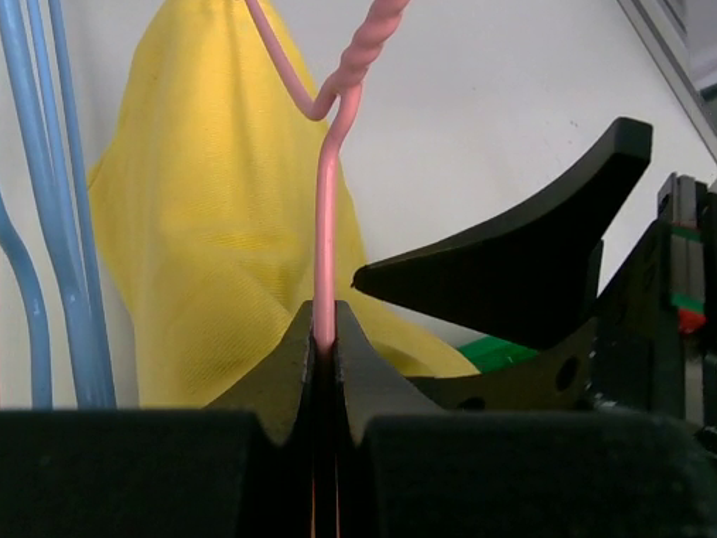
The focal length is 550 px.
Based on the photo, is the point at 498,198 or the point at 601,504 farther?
the point at 498,198

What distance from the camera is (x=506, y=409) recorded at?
14.6 centimetres

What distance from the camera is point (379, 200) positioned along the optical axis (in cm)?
52.1

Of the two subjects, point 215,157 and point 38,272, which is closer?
point 215,157

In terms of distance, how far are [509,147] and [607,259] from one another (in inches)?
5.90

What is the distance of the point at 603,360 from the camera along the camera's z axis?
0.12 meters

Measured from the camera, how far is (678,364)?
0.394 ft

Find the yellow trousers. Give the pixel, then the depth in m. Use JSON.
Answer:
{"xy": [215, 217], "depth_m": 0.223}

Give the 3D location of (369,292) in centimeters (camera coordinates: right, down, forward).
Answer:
(0.5, 1.0, 23.9)

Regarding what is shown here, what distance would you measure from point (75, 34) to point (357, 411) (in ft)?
1.82

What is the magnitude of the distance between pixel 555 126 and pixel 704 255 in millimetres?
512

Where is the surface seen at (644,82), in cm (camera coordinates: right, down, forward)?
(34.8, -22.7, 67.8)

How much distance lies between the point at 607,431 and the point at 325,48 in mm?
589

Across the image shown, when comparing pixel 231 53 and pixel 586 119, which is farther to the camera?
pixel 586 119

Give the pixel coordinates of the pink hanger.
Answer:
(327, 230)

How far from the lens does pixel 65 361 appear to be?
402 millimetres

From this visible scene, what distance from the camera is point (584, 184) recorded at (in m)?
0.17

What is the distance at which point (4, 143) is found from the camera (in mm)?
447

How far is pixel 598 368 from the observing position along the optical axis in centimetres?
11.8
